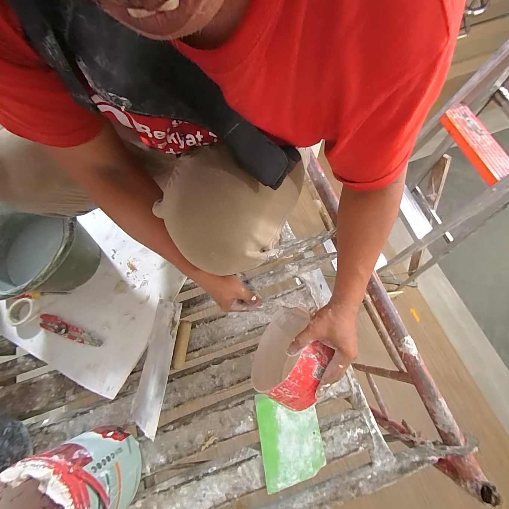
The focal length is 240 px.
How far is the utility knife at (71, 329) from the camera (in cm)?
57.3
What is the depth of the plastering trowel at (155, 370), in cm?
55.6
